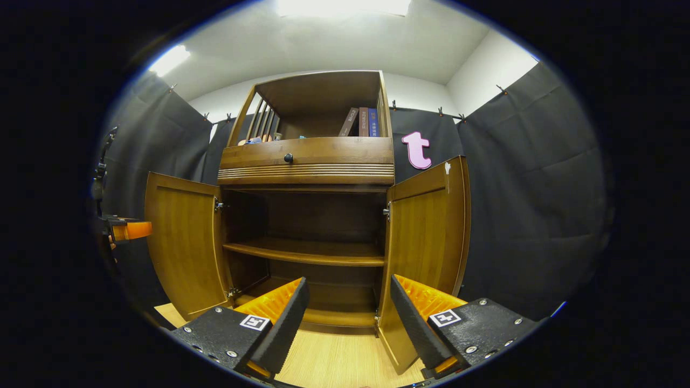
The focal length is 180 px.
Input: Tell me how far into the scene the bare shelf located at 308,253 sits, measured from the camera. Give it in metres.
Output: Close to 0.516 m.
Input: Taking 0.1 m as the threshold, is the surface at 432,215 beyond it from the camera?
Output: yep
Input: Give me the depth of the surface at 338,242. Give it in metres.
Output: Looks like 0.780 m.
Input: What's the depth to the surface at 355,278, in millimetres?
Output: 807 mm from the camera.
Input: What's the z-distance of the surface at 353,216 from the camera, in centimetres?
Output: About 82.2 cm from the camera.
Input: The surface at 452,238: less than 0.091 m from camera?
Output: nope
